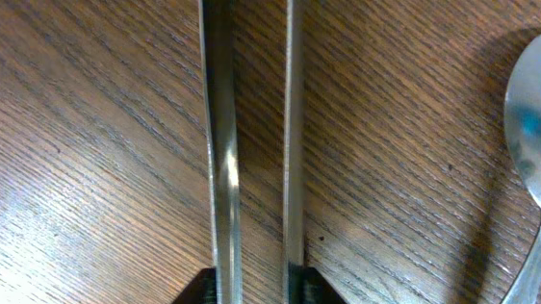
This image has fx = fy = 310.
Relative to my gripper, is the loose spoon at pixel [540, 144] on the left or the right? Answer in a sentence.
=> Relative to the gripper, the loose spoon at pixel [540, 144] is on the right.
